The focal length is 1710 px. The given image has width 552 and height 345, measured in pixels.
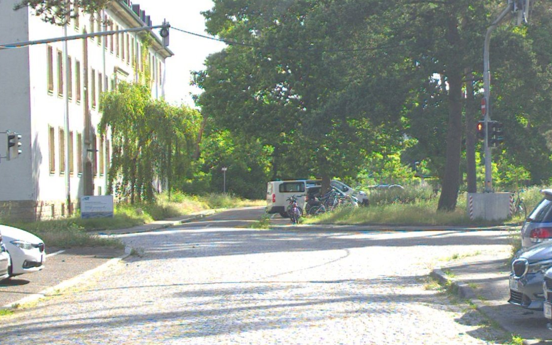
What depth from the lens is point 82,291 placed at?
85.0 feet

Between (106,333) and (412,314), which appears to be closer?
(106,333)

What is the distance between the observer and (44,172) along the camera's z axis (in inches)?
2713

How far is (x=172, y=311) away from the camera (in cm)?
2029

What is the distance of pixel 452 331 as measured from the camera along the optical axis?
17.5 meters

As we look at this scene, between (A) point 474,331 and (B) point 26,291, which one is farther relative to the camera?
(B) point 26,291

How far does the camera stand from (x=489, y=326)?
18577 mm

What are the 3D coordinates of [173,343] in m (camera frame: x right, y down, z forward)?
(-0.97, 1.61, 16.23)

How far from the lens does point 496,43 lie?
6057cm

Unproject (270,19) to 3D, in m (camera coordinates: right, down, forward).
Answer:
(-0.27, -7.00, 78.80)

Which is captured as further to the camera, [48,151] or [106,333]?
[48,151]

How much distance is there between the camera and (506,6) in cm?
5770

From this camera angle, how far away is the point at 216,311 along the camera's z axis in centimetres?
2013

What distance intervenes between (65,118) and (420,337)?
57552 millimetres

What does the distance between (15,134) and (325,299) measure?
159 ft

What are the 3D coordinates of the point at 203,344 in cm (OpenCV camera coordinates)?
(-68, 160, 1598)

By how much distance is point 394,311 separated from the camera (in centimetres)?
1995

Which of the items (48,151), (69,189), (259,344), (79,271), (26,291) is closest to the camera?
(259,344)

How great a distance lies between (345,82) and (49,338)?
58.0 meters

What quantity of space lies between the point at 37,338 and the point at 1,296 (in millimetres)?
7004

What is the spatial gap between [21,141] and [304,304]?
49.2 meters

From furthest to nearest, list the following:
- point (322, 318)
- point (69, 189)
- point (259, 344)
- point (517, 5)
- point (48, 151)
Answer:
point (69, 189), point (48, 151), point (517, 5), point (322, 318), point (259, 344)

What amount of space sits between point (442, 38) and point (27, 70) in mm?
17446
